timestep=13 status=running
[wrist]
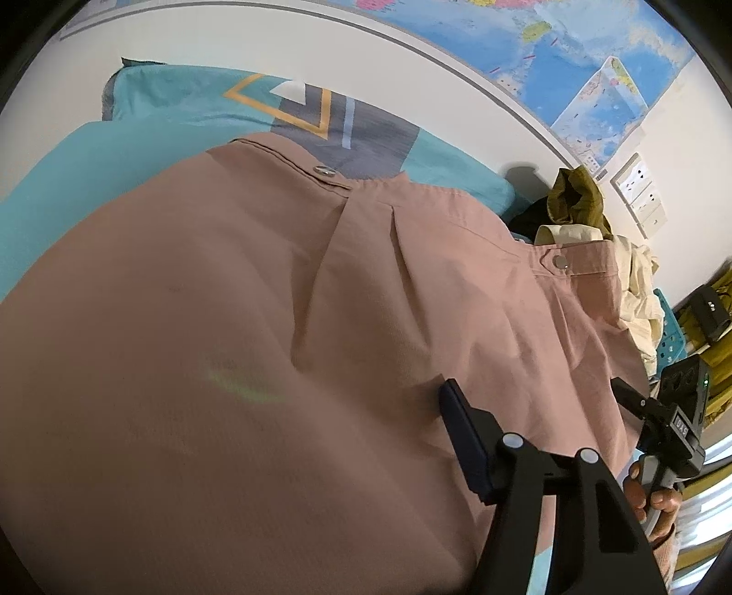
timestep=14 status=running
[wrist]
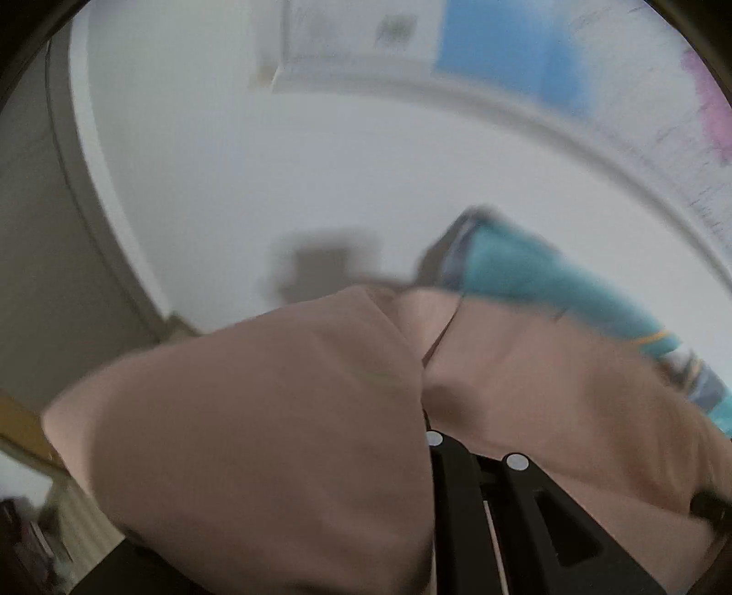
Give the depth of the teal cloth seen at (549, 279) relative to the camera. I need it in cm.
20.7
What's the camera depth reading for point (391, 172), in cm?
23.7
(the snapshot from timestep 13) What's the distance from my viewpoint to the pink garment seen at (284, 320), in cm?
10.9
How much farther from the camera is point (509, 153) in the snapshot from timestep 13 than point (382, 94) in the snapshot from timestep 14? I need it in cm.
12.9
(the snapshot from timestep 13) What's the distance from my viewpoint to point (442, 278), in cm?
14.9
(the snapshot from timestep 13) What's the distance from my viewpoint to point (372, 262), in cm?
13.3
